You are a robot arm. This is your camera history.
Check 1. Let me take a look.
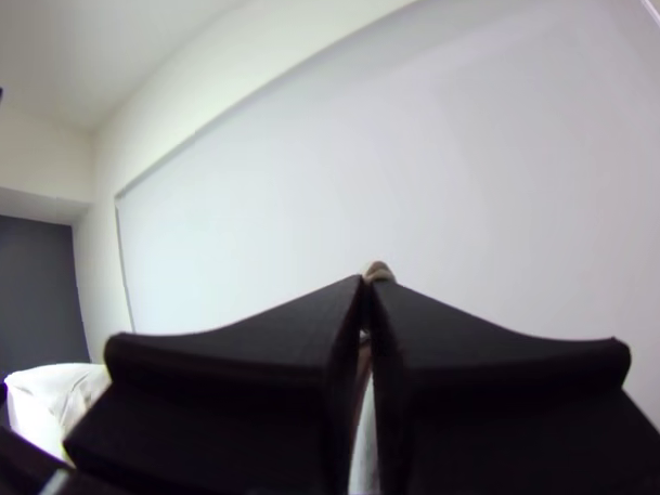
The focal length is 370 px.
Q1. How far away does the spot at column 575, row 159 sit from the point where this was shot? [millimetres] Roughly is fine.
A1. 574 millimeters

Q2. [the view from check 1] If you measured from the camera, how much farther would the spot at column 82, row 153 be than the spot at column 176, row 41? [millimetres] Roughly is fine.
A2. 404 millimeters

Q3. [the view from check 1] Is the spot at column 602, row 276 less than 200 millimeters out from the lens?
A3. No

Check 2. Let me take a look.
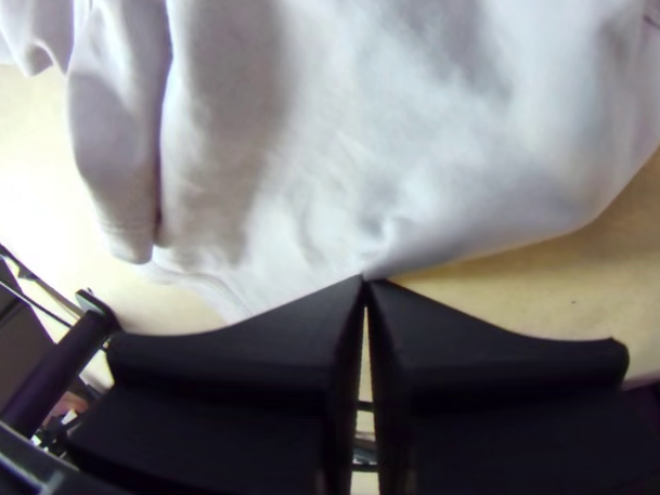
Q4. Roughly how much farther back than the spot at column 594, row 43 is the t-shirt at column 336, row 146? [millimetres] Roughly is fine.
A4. 42 millimeters

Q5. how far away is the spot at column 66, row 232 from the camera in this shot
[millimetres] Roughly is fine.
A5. 197 millimeters

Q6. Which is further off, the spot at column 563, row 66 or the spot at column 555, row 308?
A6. The spot at column 555, row 308

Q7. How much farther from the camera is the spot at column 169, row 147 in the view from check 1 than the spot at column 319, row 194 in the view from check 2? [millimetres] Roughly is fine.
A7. 998 millimeters

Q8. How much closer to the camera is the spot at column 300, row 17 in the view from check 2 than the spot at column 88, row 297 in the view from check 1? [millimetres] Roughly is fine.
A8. 1390 millimeters

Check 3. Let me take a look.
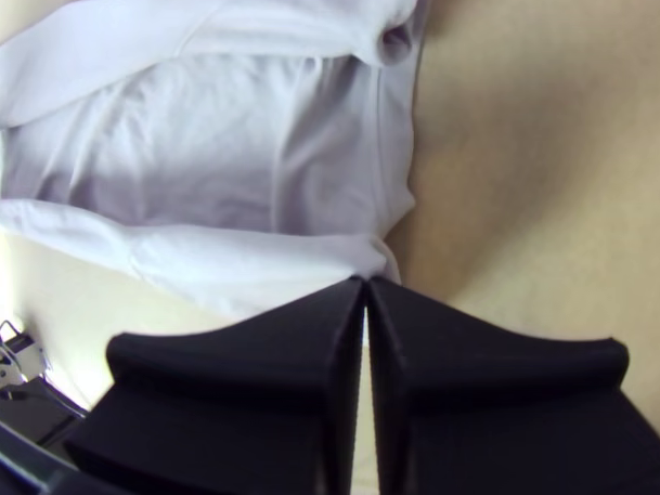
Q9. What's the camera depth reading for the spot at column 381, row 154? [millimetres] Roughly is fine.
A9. 199 millimeters

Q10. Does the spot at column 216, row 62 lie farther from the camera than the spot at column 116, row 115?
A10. No

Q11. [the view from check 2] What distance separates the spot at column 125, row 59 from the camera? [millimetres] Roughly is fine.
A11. 75 millimeters

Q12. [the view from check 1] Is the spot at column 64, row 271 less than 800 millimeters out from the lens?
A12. No

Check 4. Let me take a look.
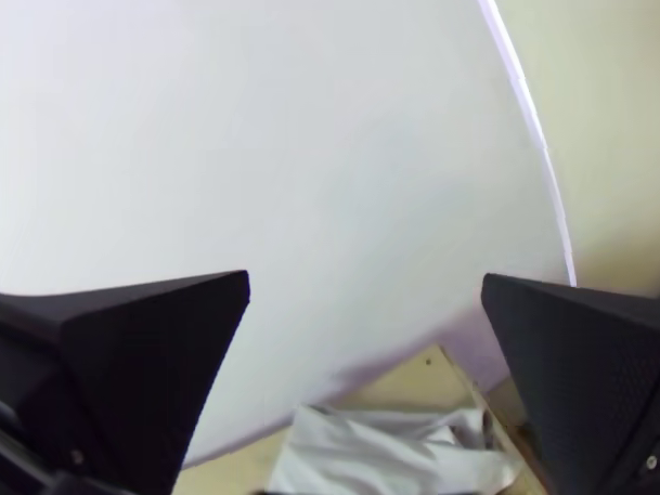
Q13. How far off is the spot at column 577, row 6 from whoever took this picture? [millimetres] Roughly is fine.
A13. 325 millimeters

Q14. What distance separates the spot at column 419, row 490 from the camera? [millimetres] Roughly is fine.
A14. 352 millimeters

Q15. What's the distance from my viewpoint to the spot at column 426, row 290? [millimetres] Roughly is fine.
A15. 488 millimeters

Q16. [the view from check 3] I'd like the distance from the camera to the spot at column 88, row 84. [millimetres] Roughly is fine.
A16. 240 millimeters

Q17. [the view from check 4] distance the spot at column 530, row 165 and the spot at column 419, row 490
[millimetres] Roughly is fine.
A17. 430 millimeters

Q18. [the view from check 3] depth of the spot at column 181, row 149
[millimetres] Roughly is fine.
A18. 236 millimeters

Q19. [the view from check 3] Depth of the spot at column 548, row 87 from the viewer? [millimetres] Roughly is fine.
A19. 166 millimeters

